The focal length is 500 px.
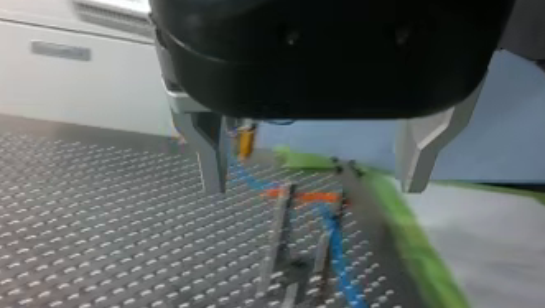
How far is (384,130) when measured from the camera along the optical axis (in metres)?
0.906

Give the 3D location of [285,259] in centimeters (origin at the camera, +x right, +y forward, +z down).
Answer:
(0.6, 23.5, 5.0)

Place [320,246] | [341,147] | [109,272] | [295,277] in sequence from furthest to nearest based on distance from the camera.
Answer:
1. [341,147]
2. [320,246]
3. [109,272]
4. [295,277]

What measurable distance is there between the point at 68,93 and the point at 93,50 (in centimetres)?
11.5

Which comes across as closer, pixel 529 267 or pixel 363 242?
pixel 363 242

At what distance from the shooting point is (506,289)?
1.645ft

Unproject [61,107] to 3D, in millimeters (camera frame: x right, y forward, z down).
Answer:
(-472, 1129, -103)

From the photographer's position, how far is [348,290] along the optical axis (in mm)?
437

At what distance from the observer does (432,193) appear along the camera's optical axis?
69.4 centimetres

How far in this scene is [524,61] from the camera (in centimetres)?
114.0

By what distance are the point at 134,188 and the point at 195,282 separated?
168mm

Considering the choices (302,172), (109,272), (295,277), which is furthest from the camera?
(302,172)

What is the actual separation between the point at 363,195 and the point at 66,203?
0.346 metres

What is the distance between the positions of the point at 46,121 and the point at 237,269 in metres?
0.377

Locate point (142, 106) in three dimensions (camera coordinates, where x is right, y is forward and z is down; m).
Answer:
(-0.298, 1.148, -0.109)

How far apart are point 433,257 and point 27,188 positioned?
416 millimetres

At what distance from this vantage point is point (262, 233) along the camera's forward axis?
499mm

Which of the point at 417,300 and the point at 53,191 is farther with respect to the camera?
the point at 53,191

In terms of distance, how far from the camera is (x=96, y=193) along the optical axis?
512mm

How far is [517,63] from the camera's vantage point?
112.4cm

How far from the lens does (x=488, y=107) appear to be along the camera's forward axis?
3.114ft

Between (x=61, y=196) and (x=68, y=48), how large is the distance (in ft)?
2.240

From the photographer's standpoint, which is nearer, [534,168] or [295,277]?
[295,277]
